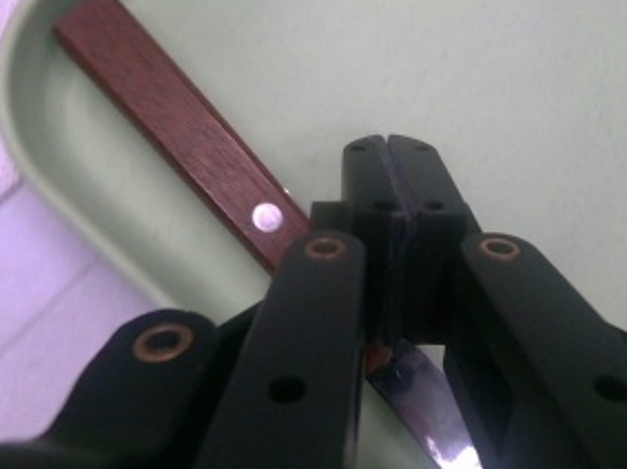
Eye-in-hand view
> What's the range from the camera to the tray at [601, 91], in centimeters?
11.3
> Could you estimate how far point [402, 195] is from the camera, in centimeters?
8.5
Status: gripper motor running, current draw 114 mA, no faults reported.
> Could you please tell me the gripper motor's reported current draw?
114 mA
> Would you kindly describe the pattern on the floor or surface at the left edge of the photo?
It is a pale purple surface with thin straight lines running across it, like tile joints.
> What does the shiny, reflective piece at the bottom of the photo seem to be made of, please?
It seems to be made of polished metal.
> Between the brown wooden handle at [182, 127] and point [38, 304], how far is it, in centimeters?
5.0
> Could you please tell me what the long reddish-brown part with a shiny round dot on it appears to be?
A handle with a rivet
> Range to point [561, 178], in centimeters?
11.1
